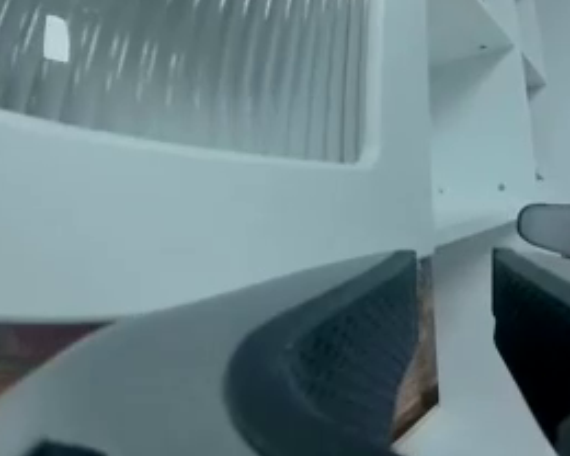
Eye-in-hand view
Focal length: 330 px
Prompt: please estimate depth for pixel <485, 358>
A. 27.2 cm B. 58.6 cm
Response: B. 58.6 cm

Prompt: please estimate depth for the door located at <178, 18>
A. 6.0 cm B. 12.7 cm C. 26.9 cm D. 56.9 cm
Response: B. 12.7 cm

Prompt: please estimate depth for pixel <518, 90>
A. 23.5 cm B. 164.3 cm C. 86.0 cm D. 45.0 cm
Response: D. 45.0 cm

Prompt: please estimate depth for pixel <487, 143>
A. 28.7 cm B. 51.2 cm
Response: B. 51.2 cm

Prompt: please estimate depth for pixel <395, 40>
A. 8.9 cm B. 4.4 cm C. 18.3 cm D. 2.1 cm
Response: C. 18.3 cm

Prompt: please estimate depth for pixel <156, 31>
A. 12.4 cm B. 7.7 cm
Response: A. 12.4 cm

